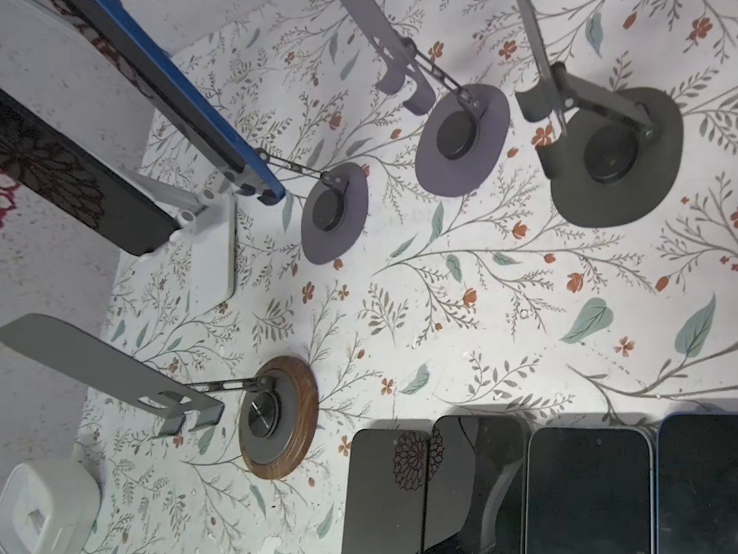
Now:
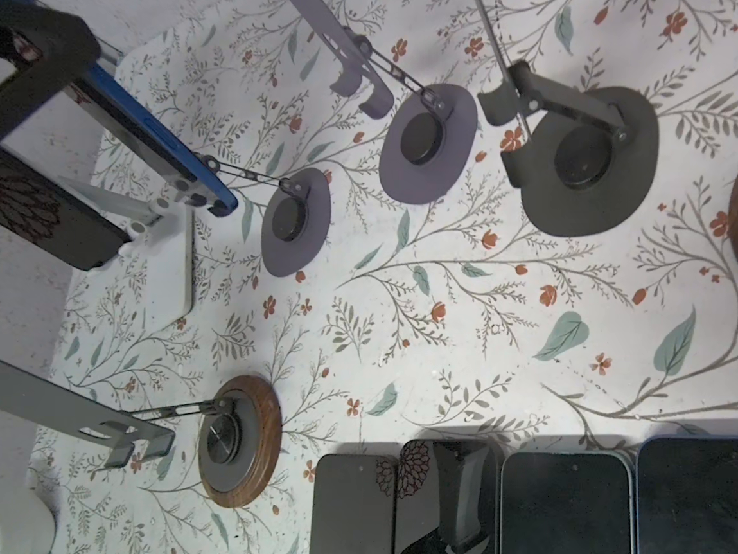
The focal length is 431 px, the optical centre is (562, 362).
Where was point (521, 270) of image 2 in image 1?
[549, 259]
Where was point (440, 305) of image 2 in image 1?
[471, 291]
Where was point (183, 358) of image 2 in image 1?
[224, 340]
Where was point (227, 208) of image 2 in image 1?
[275, 197]
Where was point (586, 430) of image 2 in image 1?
[609, 408]
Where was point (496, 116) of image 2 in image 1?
[532, 113]
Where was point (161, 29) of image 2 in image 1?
[207, 31]
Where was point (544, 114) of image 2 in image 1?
[576, 112]
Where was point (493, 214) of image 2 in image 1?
[523, 207]
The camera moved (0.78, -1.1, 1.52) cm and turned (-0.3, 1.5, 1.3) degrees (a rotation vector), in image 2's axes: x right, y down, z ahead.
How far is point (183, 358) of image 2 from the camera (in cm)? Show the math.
In image 1: (224, 340)
Lens distortion: small
With the camera's turn undone = (224, 340) rotated by (0.3, -1.5, -1.3) degrees = (205, 345)
Disparity in x = 205 - 183 = 22 px
Pixels from centre = 205 - 562 = -357 px
Depth = (focal length · move right - pixels from centre · move ahead) / disparity = (431 · 0.78 - (-357) · 1.52) / 22 = (336.18 - (-542.64)) / 22 = 878.82 / 22 = 39.9 cm
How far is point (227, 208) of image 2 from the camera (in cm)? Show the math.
In image 1: (275, 197)
Lens distortion: small, but non-square pixels can throw off triangulation
Depth by eye ≈ 28.6 cm
